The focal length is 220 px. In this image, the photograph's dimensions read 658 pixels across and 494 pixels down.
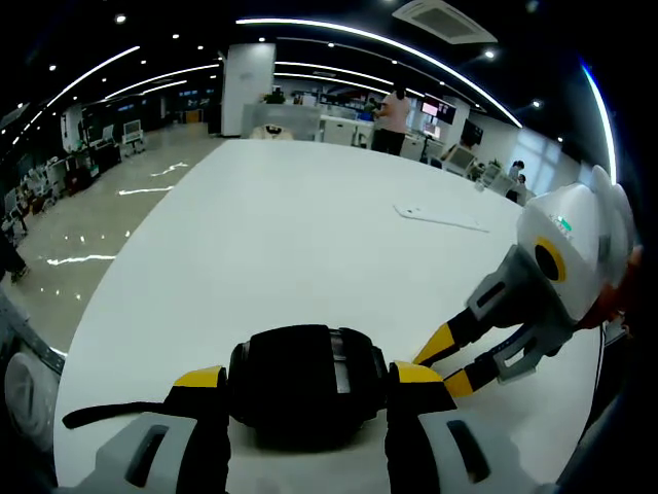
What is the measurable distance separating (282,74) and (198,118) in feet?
8.640

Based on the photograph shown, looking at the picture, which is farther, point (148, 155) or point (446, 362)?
point (148, 155)

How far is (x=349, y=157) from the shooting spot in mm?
652

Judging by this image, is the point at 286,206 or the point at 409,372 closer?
the point at 409,372

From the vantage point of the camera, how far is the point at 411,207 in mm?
423

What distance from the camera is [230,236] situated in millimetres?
265

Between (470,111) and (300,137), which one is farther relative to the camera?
(470,111)

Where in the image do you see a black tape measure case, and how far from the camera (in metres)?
[305, 383], 0.073 metres

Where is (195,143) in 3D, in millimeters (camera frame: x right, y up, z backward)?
(-2526, 2452, -3623)

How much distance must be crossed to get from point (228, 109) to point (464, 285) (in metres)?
5.777

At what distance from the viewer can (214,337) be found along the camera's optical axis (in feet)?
0.531

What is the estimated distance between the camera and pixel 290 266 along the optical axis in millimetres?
239

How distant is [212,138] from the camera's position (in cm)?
400.9

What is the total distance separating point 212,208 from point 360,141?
320.1 centimetres

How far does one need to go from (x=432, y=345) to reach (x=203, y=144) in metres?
4.871

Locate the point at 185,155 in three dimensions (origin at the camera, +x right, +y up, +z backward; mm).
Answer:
(-2297, 1836, -3040)

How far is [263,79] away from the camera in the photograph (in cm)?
377.1

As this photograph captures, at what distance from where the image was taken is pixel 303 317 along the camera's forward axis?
0.630ft
